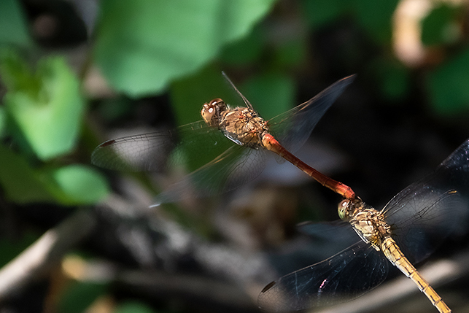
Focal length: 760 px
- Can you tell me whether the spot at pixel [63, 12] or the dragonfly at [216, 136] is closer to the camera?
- Of the two, the spot at pixel [63, 12] and the dragonfly at [216, 136], the one nearest the camera is the dragonfly at [216, 136].
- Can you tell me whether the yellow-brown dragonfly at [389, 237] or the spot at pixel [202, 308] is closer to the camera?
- Of the two, the yellow-brown dragonfly at [389, 237] and the spot at pixel [202, 308], the one nearest the camera is the yellow-brown dragonfly at [389, 237].
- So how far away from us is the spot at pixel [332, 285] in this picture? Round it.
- The camera is separated from the spot at pixel [332, 285] by 15 cm.
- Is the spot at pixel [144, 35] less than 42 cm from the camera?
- yes
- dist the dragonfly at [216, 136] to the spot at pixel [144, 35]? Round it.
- A string stretched from the dragonfly at [216, 136] to the spot at pixel [144, 35] would measure 3 cm.
